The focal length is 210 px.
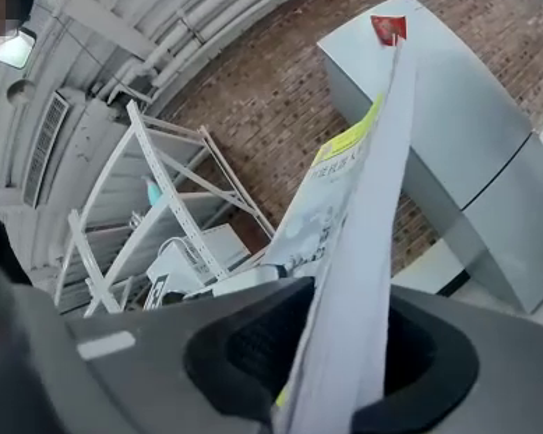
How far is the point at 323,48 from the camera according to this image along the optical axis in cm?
61.5

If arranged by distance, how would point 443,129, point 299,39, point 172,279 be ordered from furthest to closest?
point 299,39 → point 172,279 → point 443,129

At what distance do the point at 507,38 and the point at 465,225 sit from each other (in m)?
1.71

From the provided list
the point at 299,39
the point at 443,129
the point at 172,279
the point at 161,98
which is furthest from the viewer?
the point at 161,98

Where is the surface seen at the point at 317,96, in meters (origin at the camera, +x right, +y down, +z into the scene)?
(0.270, -0.789, 1.217)

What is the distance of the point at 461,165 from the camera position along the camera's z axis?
49.5cm

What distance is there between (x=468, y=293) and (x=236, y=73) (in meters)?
2.23

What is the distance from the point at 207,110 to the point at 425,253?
1.86m

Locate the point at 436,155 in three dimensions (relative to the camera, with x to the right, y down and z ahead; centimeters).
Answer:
(53.3, -19.0, 52.5)

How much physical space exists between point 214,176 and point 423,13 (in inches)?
62.32

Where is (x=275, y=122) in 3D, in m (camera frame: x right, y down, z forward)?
(0.005, -0.635, 1.347)

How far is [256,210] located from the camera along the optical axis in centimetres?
137.2

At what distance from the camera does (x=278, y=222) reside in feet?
4.72

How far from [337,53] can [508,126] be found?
0.73 metres

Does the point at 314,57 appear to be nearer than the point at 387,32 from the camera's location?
No

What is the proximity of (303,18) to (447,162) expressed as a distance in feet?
5.00

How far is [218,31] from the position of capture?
3.974ft

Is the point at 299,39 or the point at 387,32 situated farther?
the point at 299,39

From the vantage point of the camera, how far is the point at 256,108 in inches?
54.53

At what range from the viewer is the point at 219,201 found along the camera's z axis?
1361mm

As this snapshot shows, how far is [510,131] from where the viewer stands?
39.3cm

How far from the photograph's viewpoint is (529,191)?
392 mm

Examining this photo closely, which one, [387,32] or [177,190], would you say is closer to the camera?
[387,32]
